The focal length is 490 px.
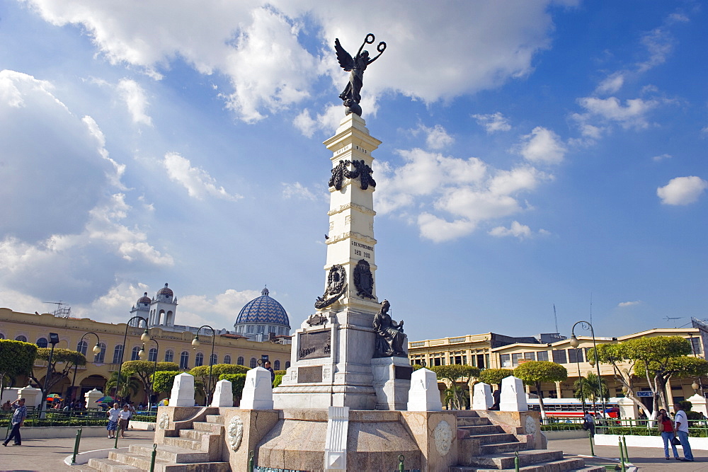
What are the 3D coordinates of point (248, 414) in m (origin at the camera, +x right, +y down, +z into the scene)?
(-2.67, 4.53, 12.52)

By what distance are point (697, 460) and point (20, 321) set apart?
206 ft

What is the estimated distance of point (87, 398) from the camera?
37031mm

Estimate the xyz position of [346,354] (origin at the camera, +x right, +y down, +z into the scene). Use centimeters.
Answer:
(-25, 396, 1641)

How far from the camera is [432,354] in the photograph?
7544 centimetres

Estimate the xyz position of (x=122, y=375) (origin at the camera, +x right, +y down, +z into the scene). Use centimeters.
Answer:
(-2552, 1540, 5444)

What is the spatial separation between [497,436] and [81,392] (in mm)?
60316

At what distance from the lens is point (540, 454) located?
1330 centimetres

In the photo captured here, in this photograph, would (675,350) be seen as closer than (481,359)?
Yes

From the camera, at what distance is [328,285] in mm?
18922

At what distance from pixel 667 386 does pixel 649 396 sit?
13.5ft

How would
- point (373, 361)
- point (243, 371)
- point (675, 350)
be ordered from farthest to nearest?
point (243, 371)
point (675, 350)
point (373, 361)

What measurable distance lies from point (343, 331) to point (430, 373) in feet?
14.9

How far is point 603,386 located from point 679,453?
40.6 m

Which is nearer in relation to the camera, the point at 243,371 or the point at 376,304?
the point at 376,304

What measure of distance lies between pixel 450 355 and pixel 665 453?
5687 cm

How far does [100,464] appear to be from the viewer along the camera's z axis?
1367cm

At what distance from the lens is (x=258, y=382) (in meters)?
13.3

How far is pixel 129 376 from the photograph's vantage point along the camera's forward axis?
5328 cm

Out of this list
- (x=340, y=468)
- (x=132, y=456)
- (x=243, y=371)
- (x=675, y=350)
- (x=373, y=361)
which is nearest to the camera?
(x=340, y=468)

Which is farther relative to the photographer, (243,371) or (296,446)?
(243,371)

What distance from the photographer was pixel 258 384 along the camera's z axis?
13.3m

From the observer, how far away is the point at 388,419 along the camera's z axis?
12734 mm
